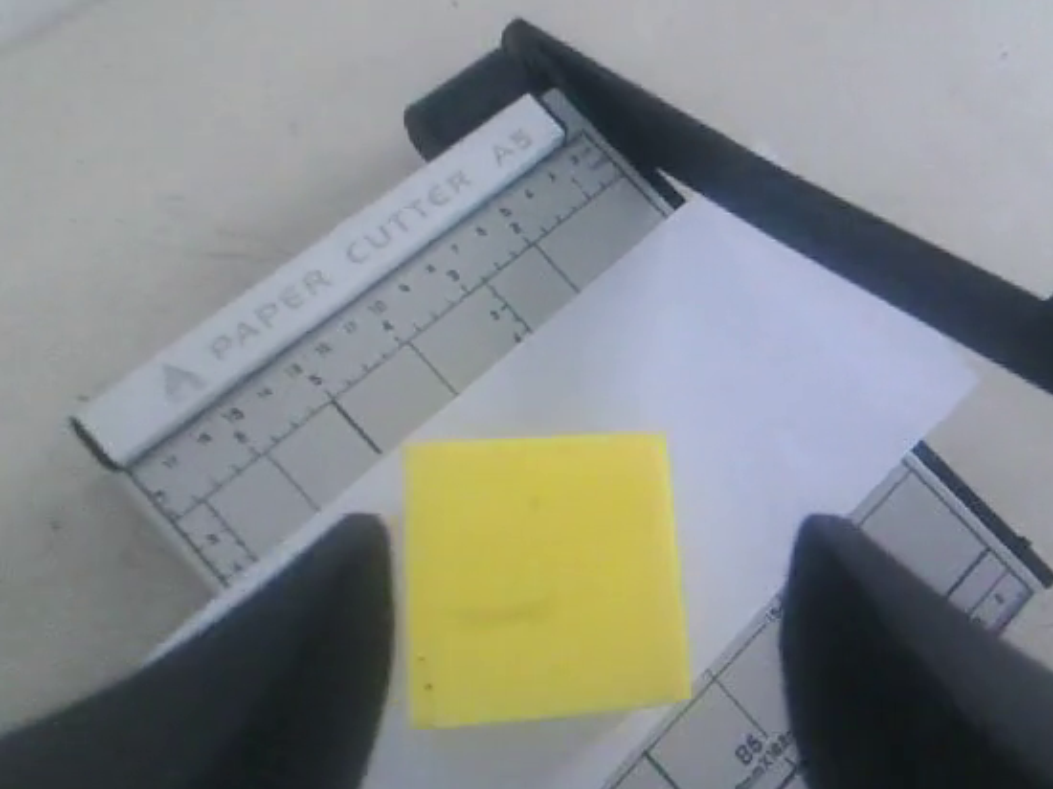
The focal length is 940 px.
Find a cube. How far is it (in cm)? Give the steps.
Pixel: (546, 573)
Edges: (532, 438), (552, 718)
Apparent size = sqrt((552 - 532)^2 + (718 - 438)^2) = 281 px
True size ≈ 6.1 cm
Distance = focal length * true size / apparent size = 940 * 6.1 / 281 = 20.4 cm
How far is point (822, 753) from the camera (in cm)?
11.3
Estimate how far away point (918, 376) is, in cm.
29.6
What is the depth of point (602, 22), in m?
0.356
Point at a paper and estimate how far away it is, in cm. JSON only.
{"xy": [766, 366], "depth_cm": 28.9}
